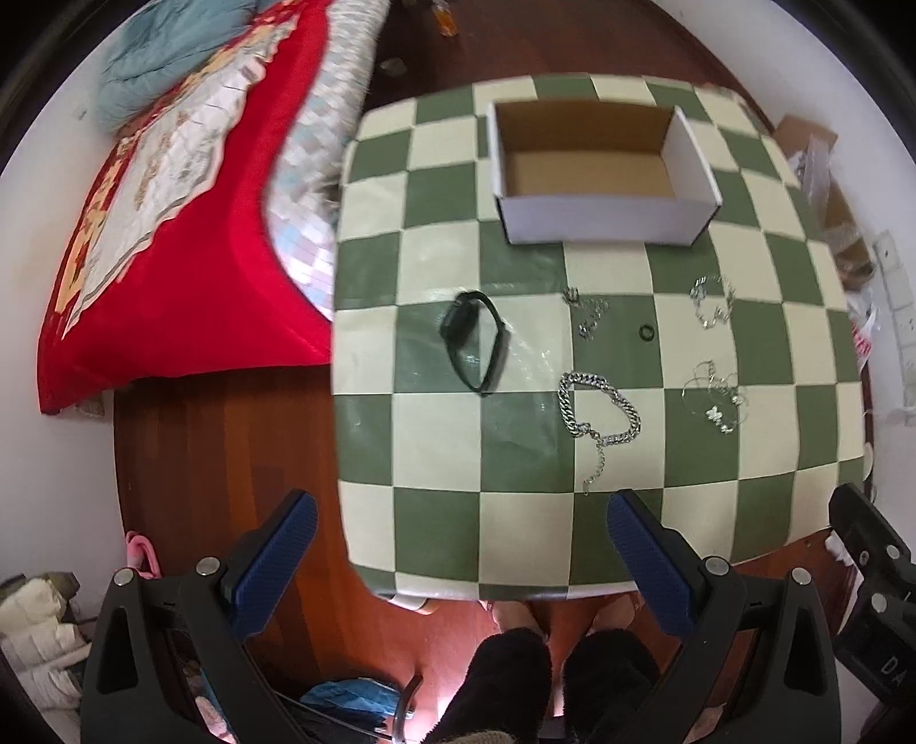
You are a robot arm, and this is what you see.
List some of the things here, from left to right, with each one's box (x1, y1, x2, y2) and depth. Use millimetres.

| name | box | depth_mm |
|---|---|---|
| black smartwatch | [439, 291, 508, 395] | 273 |
| white cardboard box | [488, 100, 722, 246] | 286 |
| silver necklace | [558, 372, 641, 494] | 262 |
| silver necklace | [563, 287, 609, 341] | 269 |
| silver necklace | [681, 361, 748, 434] | 234 |
| silver necklace | [689, 275, 735, 329] | 248 |

